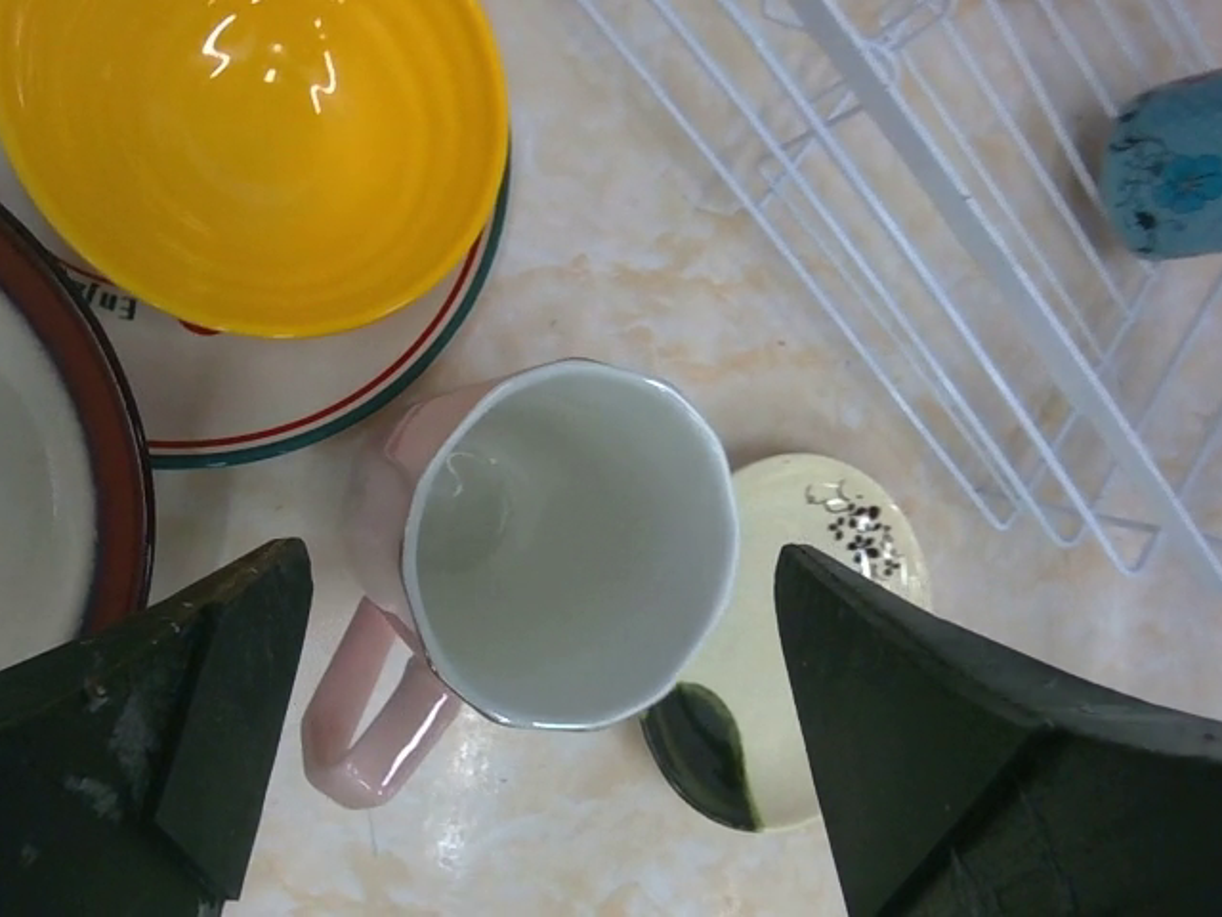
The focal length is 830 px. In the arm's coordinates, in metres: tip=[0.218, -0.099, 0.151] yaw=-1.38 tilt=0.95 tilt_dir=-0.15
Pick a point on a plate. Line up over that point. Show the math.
Plate: pixel (287, 392)
Spot straight below the gripper: (360, 519)
Error right in the image ≈ -0.026 m
Error up in the image ≈ 0.041 m
Image right, in the arm's axes = (cos(yaw), sin(yaw)) = (cos(-1.38), sin(-1.38)) = (0.190, -0.982)
Image up, in the arm's axes = (-sin(yaw), cos(yaw)) = (0.982, 0.190)
Move = error right × image right + error up × image up = -0.026 × (0.190, -0.982) + 0.041 × (0.982, 0.190) = (0.035, 0.033) m
New position = tip + move = (0.218, -0.099) + (0.035, 0.033) = (0.253, -0.066) m
Distance to move = √(0.035² + 0.033²) = 0.048 m
Lined up before moving (within 0.02 m)? 0.048 ≥ 0.02, so no
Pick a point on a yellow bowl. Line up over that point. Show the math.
Yellow bowl: pixel (245, 153)
Spot straight below the gripper: (360, 519)
Error right in the image ≈ -0.042 m
Error up in the image ≈ 0.101 m
Image right, in the arm's axes = (cos(yaw), sin(yaw)) = (cos(-1.38), sin(-1.38)) = (0.190, -0.982)
Image up, in the arm's axes = (-sin(yaw), cos(yaw)) = (0.982, 0.190)
Move = error right × image right + error up × image up = -0.042 × (0.190, -0.982) + 0.101 × (0.982, 0.190) = (0.091, 0.060) m
New position = tip + move = (0.218, -0.099) + (0.091, 0.060) = (0.309, -0.039) m
Distance to move = √(0.091² + 0.060²) = 0.109 m
Lined up before moving (within 0.02 m)? 0.109 ≥ 0.02, so no
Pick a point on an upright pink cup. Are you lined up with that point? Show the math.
Upright pink cup: pixel (566, 545)
Spot straight below the gripper: (360, 519)
Error right in the image ≈ 0.055 m
Error up in the image ≈ -0.007 m
Image right, in the arm's axes = (cos(yaw), sin(yaw)) = (cos(-1.38), sin(-1.38)) = (0.190, -0.982)
Image up, in the arm's axes = (-sin(yaw), cos(yaw)) = (0.982, 0.190)
Move = error right × image right + error up × image up = 0.055 × (0.190, -0.982) + (-0.007) × (0.982, 0.190) = (0.004, -0.055) m
New position = tip + move = (0.218, -0.099) + (0.004, -0.055) = (0.222, -0.154) m
Distance to move = √(0.004² + (-0.055)²) = 0.055 m
Lined up (within 0.02 m)? 0.055 ≥ 0.02, so no
